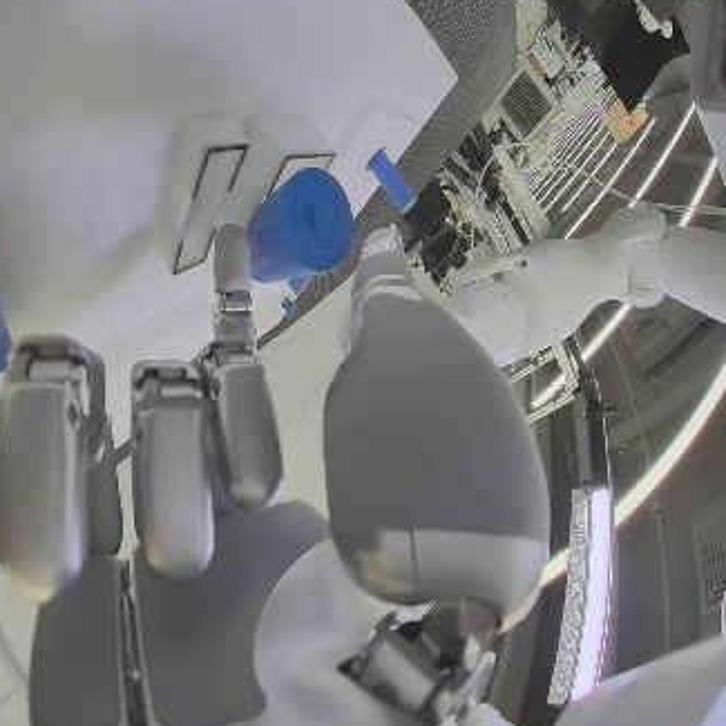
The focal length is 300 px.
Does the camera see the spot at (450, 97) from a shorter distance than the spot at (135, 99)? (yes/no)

no

